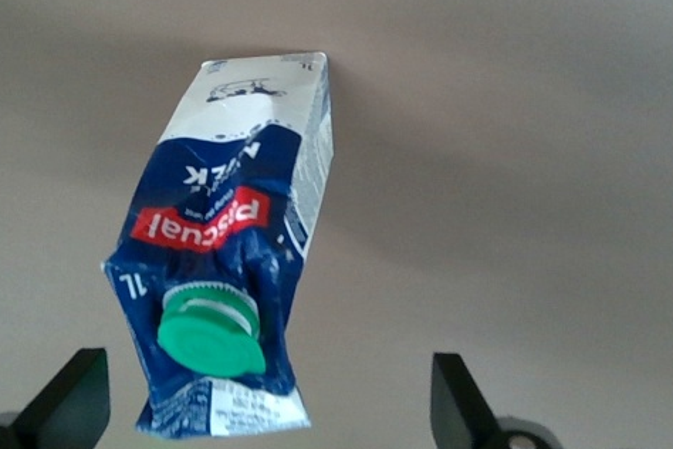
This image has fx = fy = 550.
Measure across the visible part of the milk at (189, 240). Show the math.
Actual size ≈ 6.3 cm
Edges: (120, 234), (306, 251)
Size in the image = √((306 − 120)² + (251 − 234)²) = 187 px
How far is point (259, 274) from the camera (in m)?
0.168
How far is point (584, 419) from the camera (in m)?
0.465
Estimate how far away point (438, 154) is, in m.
0.348
